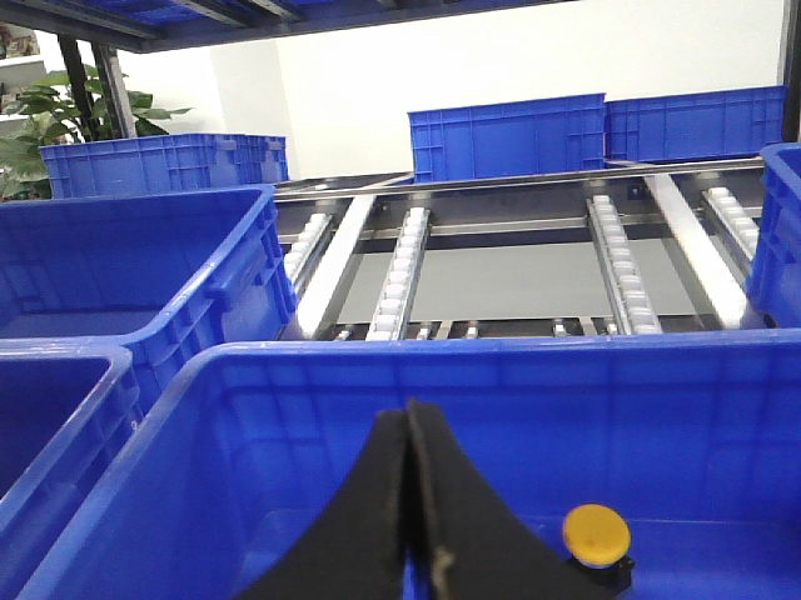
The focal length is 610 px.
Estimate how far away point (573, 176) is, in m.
0.983
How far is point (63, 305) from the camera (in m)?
0.839
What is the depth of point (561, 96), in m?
1.244
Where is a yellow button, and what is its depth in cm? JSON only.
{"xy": [596, 531], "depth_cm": 35.7}
